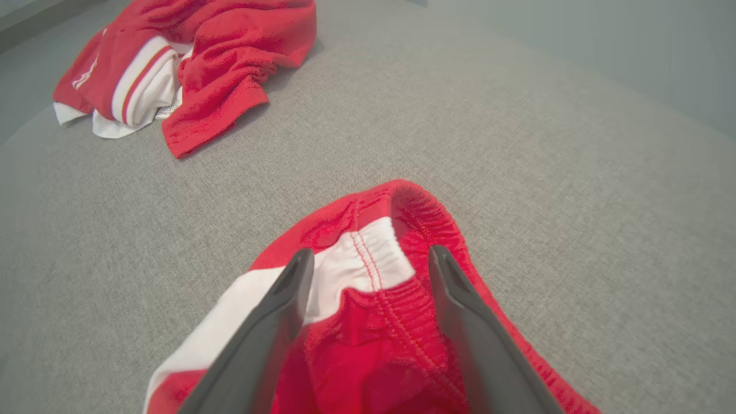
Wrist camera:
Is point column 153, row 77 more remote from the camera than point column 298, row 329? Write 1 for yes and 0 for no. 1
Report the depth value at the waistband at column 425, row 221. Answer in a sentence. The picture puts the waistband at column 425, row 221 at a depth of 12.1 cm.
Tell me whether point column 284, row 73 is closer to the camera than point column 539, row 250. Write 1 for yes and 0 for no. 0
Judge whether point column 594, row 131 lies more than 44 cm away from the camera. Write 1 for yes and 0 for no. 0
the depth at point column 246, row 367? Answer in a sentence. In this image, the depth of point column 246, row 367 is roughly 6.1 cm.
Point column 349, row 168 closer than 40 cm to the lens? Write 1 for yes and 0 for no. 1
